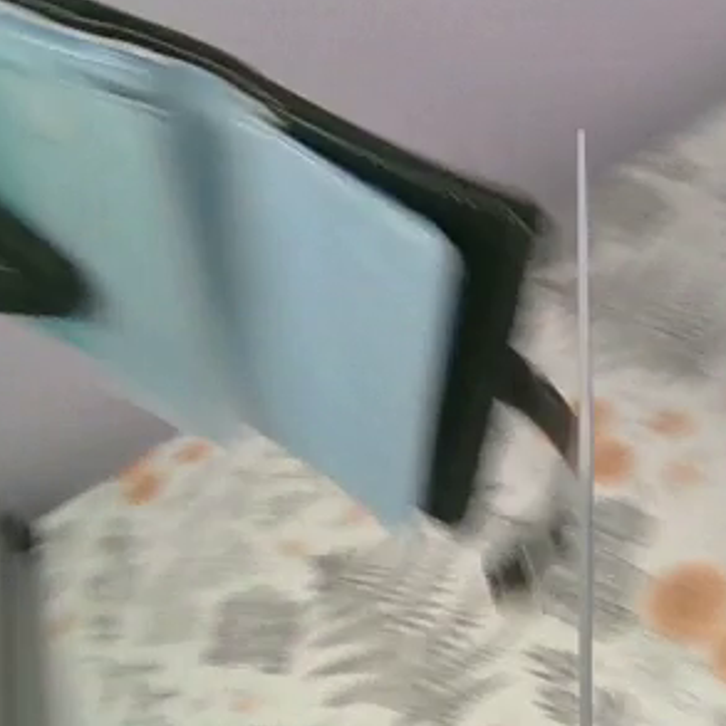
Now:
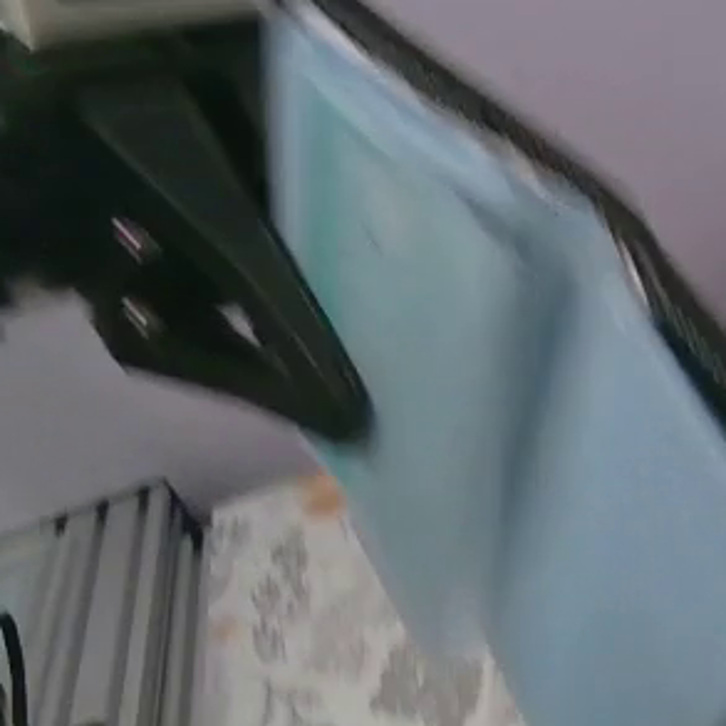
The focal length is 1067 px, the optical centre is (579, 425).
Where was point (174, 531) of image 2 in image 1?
[4, 546]
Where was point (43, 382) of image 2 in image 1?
out of view
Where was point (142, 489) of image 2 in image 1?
out of view
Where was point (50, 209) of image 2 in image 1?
moved
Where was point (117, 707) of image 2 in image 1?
out of view
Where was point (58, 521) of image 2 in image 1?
out of view
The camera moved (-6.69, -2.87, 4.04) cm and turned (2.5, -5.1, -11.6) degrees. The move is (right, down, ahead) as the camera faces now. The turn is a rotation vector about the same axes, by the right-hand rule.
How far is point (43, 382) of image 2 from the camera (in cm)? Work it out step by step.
Match in image 1: out of view, so can't triangulate
Depth ≈ 67.1 cm
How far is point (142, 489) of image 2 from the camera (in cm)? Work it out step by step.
Match in image 1: out of view, so can't triangulate
Depth ≈ 73.1 cm
